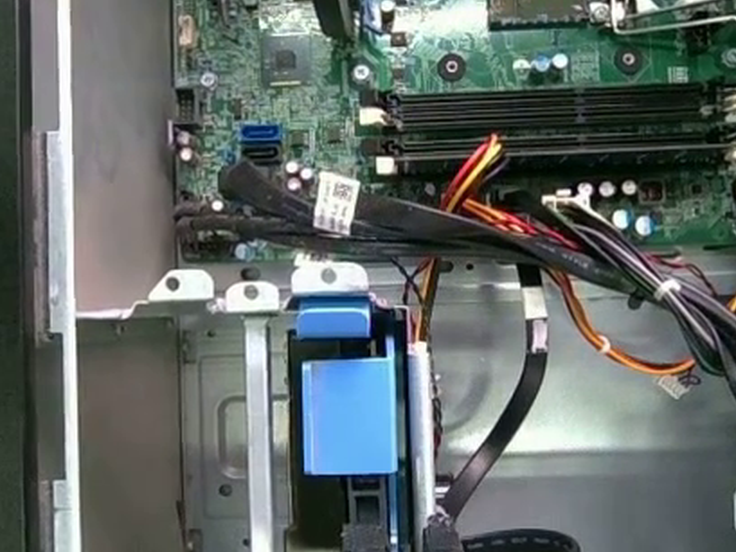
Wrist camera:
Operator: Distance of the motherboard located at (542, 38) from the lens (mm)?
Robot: Approximately 305 millimetres.
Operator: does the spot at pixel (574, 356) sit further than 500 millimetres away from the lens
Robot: No.
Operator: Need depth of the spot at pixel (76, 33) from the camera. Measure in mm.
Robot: Approximately 216 millimetres.
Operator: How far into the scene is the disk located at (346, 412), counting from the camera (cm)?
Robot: Approximately 16.1 centimetres.
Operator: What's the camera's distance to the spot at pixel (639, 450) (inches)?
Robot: Approximately 12.4 inches.
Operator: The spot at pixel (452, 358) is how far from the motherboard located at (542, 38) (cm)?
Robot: Approximately 14.3 centimetres.
